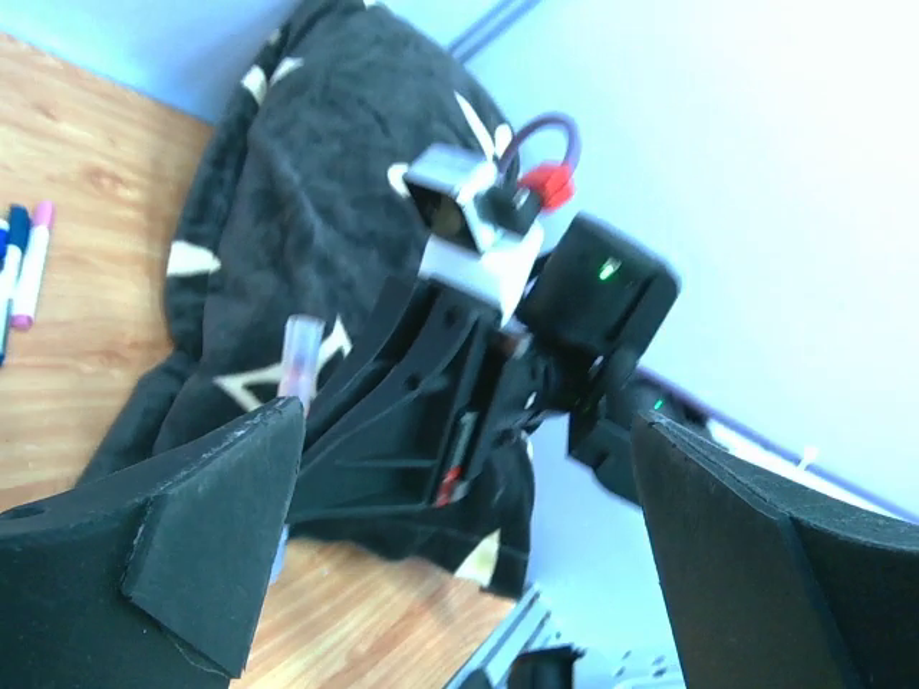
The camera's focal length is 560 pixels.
(1) sideways offset the frosted marker located at (36, 254) vs gripper
I need it in centimetres.
Solution: That's 32.0 centimeters to the left.
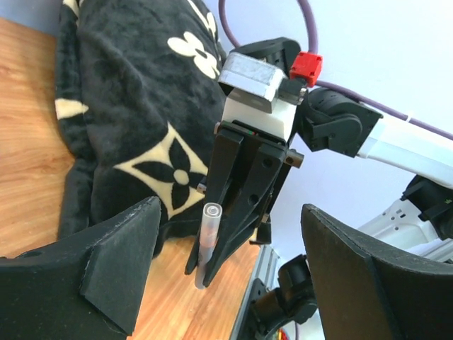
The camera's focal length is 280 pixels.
(2) sideways offset the frosted marker located at (211, 217) vs gripper
I need it in centimetres.
Solution: That's 1.3 centimeters to the left.
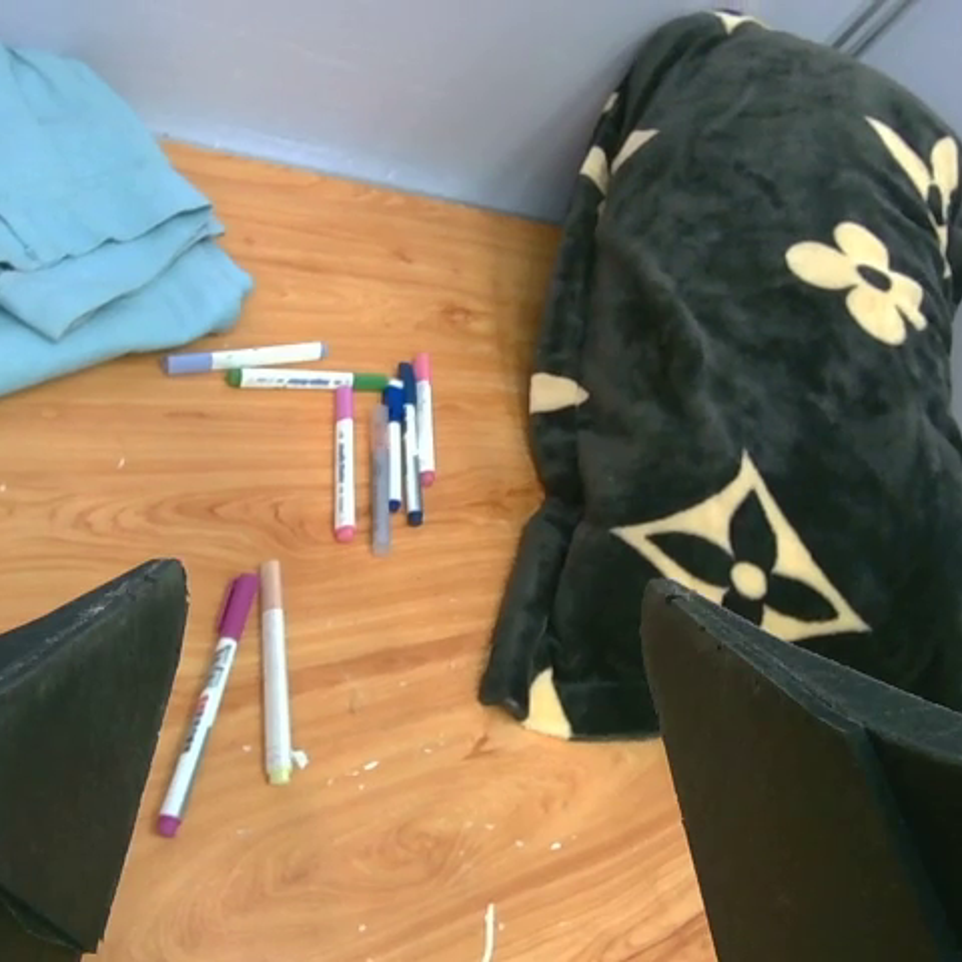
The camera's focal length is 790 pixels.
(3) sideways offset the purple pen cap located at (243, 590) vs gripper
I need it in centimetres.
Solution: That's 9.6 centimeters to the left.
